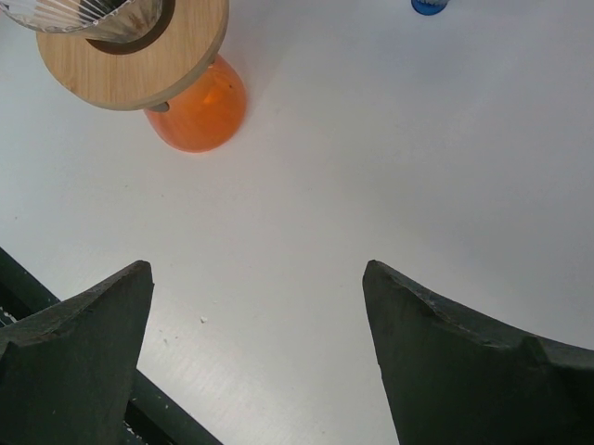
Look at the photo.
Of the two, the point at (113, 87) and the point at (293, 89), the one nearest the camera is the point at (113, 87).
Of the two, the point at (64, 118) and the point at (147, 296), the one nearest the camera is the point at (147, 296).
From the viewpoint of this photo, the point at (342, 77) is 36 cm away.
The distance from the camera to the point at (592, 41) is 35 cm.
From where the picture was taken, the point at (487, 94) is about 35 cm away.
